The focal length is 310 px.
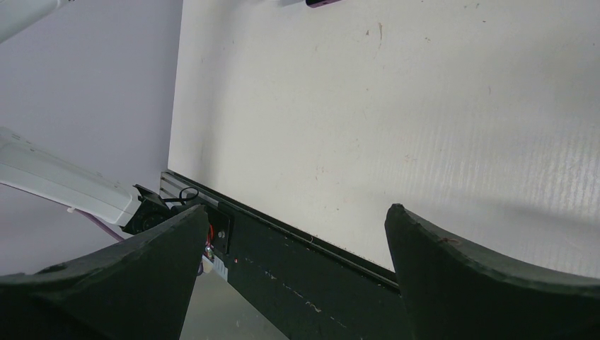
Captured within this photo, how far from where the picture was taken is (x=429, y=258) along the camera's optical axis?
0.100m

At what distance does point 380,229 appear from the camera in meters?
0.303

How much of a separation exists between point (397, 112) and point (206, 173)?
43.5 cm

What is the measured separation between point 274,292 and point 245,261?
0.273 ft

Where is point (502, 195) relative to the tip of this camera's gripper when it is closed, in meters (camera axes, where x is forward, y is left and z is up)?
(0.073, -0.150, 0.001)

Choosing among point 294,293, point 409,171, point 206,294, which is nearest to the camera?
point 409,171

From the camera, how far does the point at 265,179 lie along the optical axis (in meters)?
0.456

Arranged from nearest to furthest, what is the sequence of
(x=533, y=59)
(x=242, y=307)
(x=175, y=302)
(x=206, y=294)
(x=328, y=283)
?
(x=175, y=302) → (x=533, y=59) → (x=328, y=283) → (x=242, y=307) → (x=206, y=294)

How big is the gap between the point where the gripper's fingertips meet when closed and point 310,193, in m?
0.231

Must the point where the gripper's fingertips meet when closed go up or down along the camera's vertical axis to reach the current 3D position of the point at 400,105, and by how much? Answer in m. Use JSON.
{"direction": "up", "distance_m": 0.082}

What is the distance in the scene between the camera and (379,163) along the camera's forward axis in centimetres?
30.4

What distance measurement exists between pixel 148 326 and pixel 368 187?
0.254 metres

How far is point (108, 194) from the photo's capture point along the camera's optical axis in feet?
1.481

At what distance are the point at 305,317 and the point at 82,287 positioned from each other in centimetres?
35.6

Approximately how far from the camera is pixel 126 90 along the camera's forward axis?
2.390 feet

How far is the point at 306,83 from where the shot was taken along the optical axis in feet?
1.279

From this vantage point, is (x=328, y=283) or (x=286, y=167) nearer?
(x=328, y=283)

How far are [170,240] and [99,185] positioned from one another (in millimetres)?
419

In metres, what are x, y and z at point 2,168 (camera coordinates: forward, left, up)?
(0.357, 0.351, 0.005)

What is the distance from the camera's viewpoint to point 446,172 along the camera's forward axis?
254 millimetres

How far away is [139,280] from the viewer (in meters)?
0.085

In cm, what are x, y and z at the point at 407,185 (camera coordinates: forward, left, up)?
(28.2, -9.9, -1.1)

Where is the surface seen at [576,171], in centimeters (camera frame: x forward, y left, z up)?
(19.2, -17.5, 0.1)

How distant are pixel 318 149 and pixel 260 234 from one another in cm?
17.0

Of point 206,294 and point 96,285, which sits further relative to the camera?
point 206,294

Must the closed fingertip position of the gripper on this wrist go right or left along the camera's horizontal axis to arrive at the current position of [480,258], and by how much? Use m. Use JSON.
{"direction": "right", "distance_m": 0.050}

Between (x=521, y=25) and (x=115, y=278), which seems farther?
(x=521, y=25)
